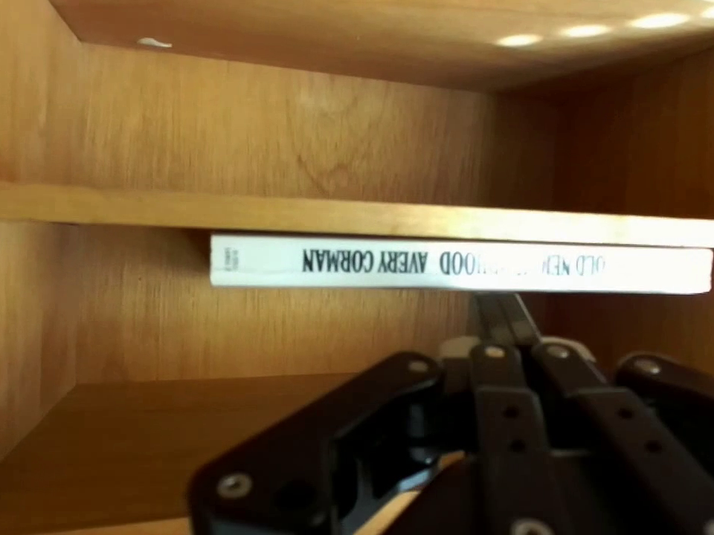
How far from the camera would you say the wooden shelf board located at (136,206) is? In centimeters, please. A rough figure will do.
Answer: About 14 cm.
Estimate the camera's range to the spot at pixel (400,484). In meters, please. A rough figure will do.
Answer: Its depth is about 0.12 m.
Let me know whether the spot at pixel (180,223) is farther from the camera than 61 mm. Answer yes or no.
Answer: Yes.
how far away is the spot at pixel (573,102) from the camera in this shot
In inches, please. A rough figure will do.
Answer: Maybe 12 in.
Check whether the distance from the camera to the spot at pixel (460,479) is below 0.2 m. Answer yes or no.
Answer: Yes.
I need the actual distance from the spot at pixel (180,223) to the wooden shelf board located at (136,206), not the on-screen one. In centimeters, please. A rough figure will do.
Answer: It comes to 1 cm.
